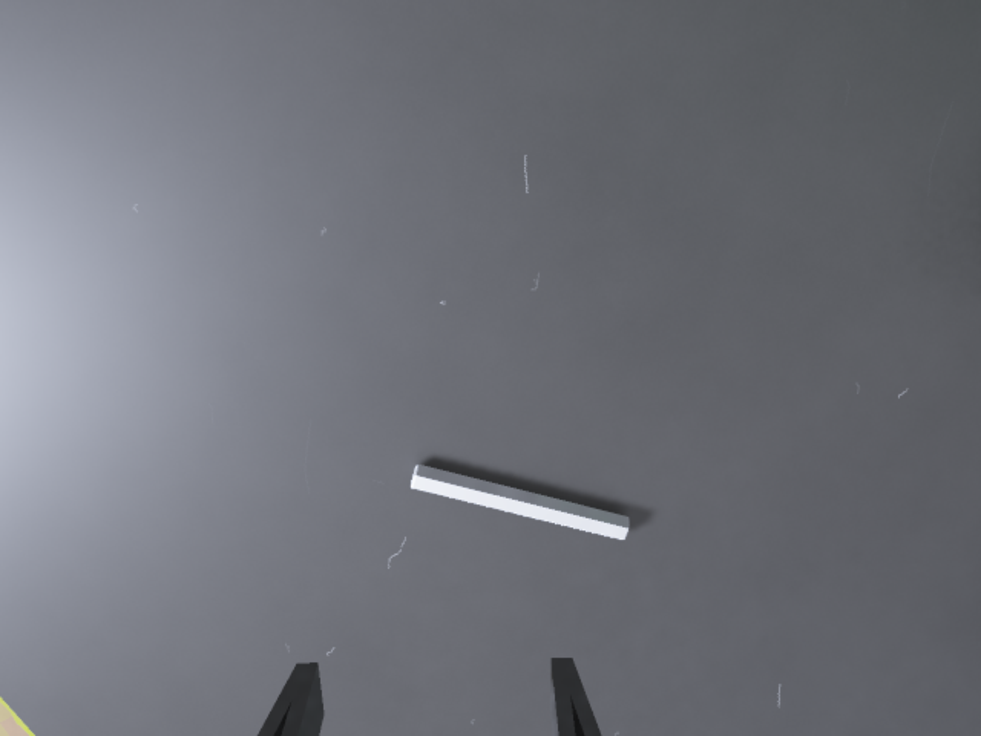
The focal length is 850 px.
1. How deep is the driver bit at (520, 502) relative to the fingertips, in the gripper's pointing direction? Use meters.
0.108 m forward.
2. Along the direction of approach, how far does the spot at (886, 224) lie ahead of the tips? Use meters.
The spot at (886, 224) is 0.119 m ahead.
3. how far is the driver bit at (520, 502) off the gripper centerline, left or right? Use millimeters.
It's 17 mm to the right.
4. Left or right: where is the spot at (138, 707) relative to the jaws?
Left, no doubt.
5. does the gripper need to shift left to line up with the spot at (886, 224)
Nope.
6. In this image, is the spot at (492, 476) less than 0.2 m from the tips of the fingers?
Yep.
